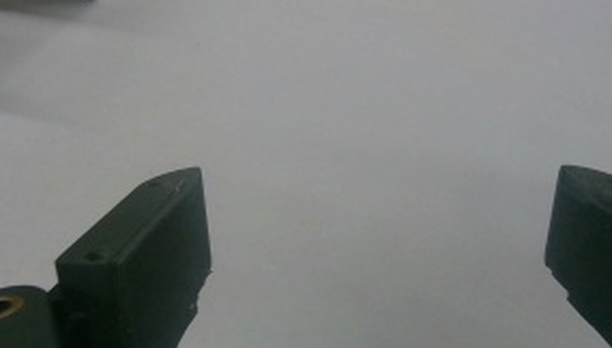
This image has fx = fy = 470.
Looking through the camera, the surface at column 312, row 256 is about 16.9 centimeters away.
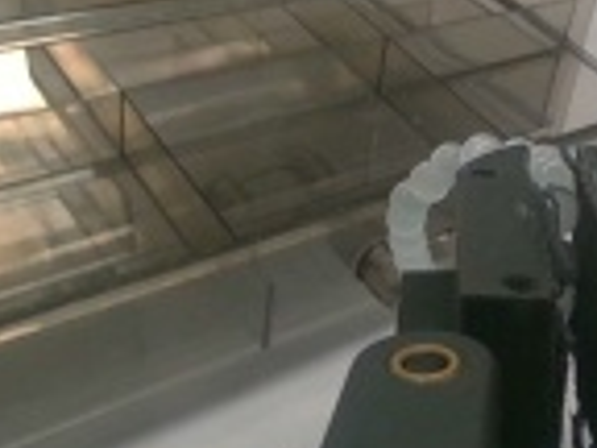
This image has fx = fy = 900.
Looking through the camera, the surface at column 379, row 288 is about 16.9 centimeters away.
